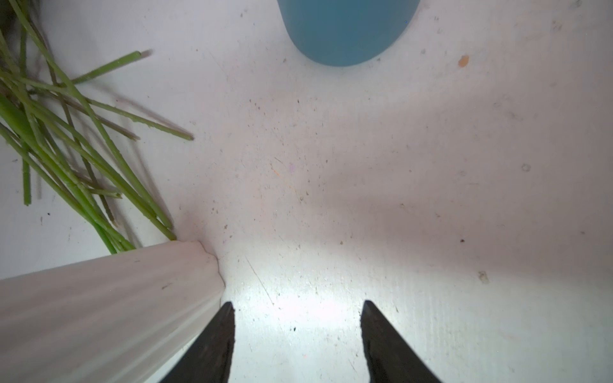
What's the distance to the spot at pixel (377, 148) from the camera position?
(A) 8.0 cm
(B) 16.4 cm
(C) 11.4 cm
(B) 16.4 cm
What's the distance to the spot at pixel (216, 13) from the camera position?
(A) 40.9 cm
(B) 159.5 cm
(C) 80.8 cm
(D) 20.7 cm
(D) 20.7 cm
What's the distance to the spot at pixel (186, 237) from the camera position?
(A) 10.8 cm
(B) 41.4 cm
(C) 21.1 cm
(C) 21.1 cm
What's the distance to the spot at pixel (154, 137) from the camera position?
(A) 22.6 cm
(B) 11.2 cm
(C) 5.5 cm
(A) 22.6 cm
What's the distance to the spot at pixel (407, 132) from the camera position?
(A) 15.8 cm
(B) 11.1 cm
(A) 15.8 cm
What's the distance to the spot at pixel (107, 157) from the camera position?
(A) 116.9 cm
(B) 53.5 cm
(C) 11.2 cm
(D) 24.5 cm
(D) 24.5 cm
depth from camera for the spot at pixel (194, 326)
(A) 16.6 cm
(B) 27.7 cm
(A) 16.6 cm
